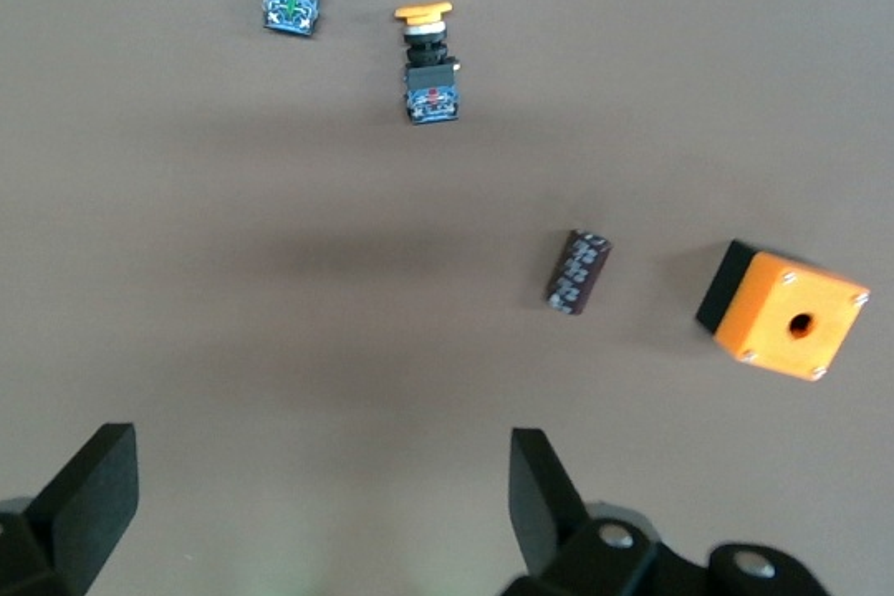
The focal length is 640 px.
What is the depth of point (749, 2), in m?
0.459
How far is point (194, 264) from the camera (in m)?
0.504
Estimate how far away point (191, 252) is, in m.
0.501
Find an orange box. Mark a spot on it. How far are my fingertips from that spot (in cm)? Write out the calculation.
Where the fingertips would meet: pixel (329, 444), depth ≈ 16.4 cm
Orange box: pixel (785, 312), depth ≈ 46.6 cm
Forward = object depth - fingertip depth = 46.6 - 16.4 = 30.2 cm
Right of the fingertips ≈ 31.5 cm
Down from the fingertips ≈ 1.4 cm
Distance = √(forward² + right² + down²) = √(30.2² + 31.5² + 1.4²) = 43.7 cm
